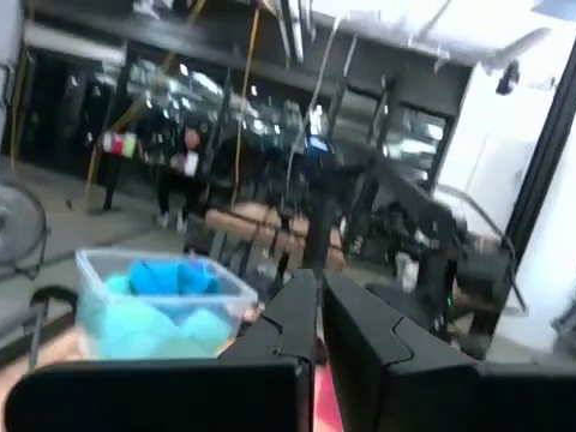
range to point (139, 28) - 4.71 m.
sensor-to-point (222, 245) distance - 2.28 m.
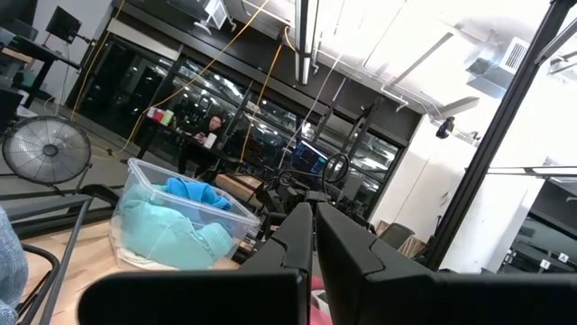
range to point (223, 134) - 4.70 m.
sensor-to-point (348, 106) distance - 4.87 m.
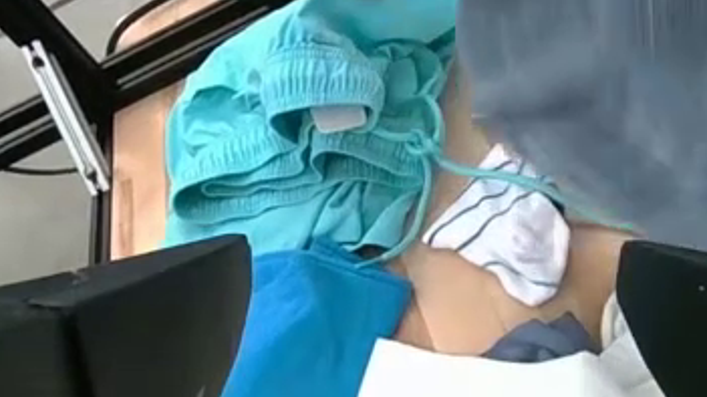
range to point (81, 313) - 0.07 m.
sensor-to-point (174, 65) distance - 0.68 m.
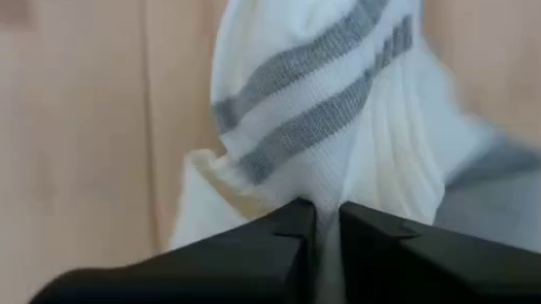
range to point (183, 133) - 0.14 m.
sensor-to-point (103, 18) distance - 0.13 m.
